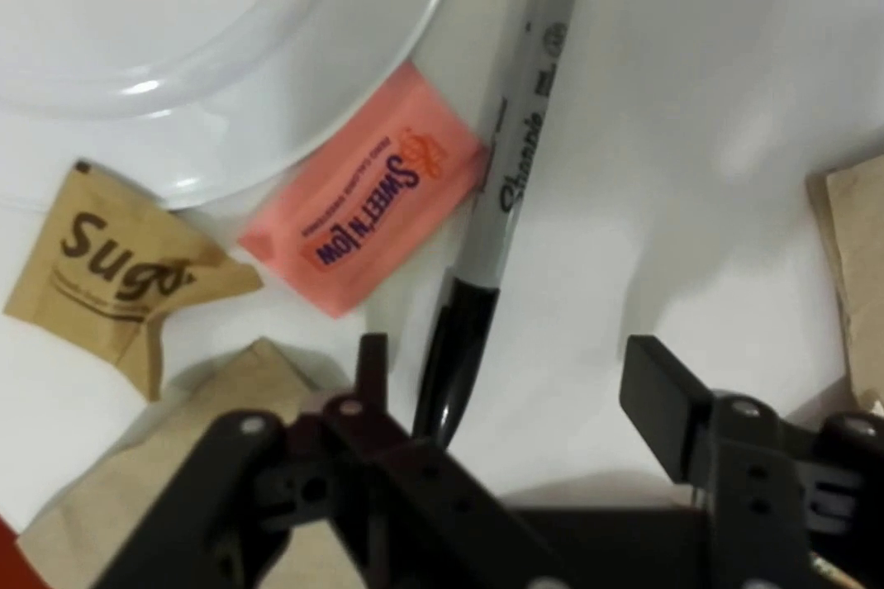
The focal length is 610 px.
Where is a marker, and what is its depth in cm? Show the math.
Pixel: (496, 219)
Endpoints: (471, 214), (515, 225)
Apparent size = √((515 − 471)² + (225 − 214)²) = 45 px
Actual size ≈ 1.1 cm
Distance = focal length × actual size ÷ apparent size = 610 × 1.1 ÷ 45 = 14.9 cm
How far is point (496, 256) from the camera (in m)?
0.15
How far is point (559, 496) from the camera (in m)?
0.19
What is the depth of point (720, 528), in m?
0.08
